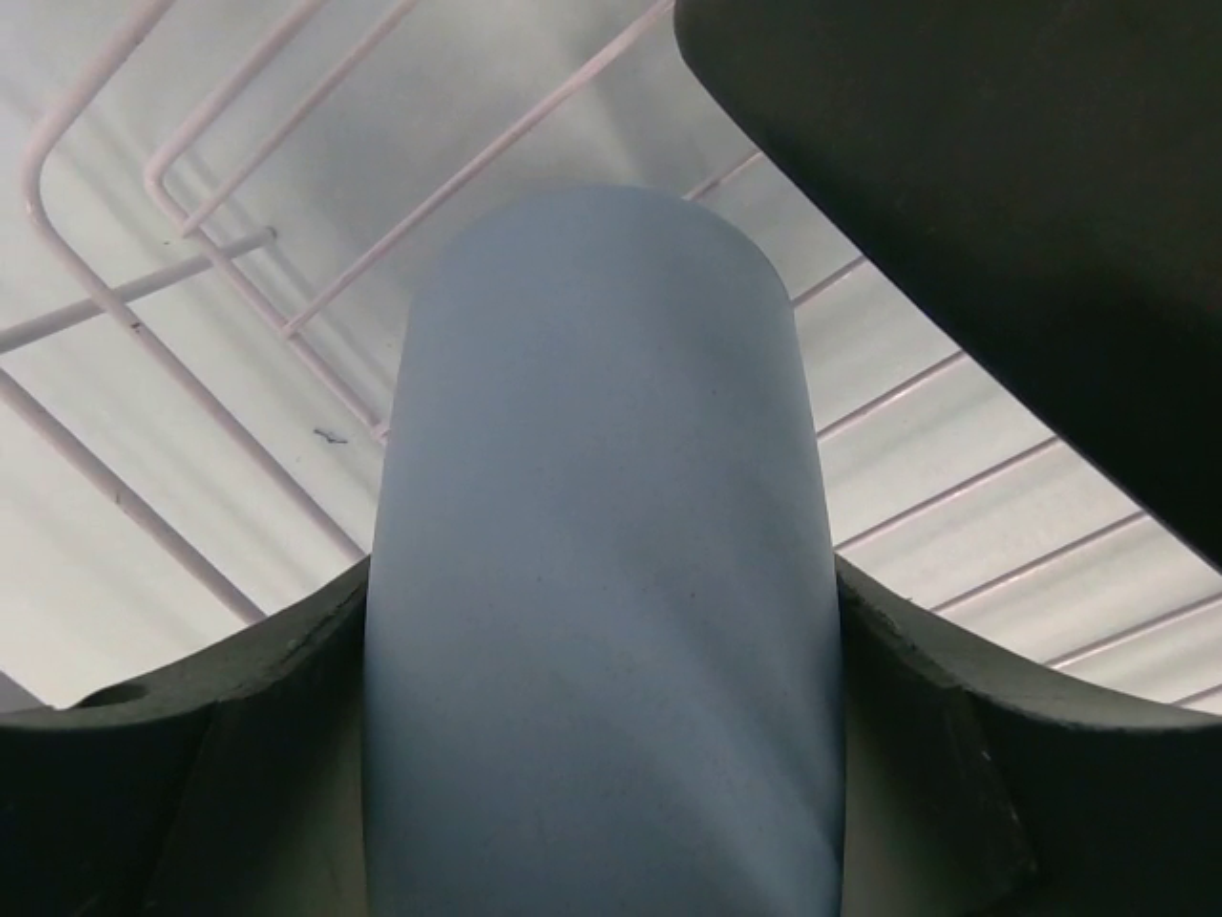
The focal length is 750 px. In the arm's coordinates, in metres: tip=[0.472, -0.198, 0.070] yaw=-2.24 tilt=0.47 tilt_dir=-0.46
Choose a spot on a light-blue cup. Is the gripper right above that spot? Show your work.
Light-blue cup: at (602, 574)
Going straight down, the gripper lands at: (608, 553)
Offset right in the picture: about 0.006 m
Offset up in the picture: about 0.031 m, after correcting for the viewing angle (in raw pixels, the point is below the landing spot)
Picture right, in the arm's axes = (cos(yaw), sin(yaw)) = (cos(-2.24), sin(-2.24)) = (-0.620, -0.784)
Picture up, in the arm's axes = (-sin(yaw), cos(yaw)) = (0.784, -0.620)
Move = offset right * picture right + offset up * picture up = 0.006 * (-0.620, -0.784) + 0.031 * (0.784, -0.620) = (0.021, -0.024) m
Target = tip + move = (0.472, -0.198) + (0.021, -0.024) = (0.493, -0.222) m
Distance to move = sqrt(0.021^2 + (-0.024)^2) = 0.032 m
Lined up (within 0.02 m)? 0.032 >= 0.02, so no
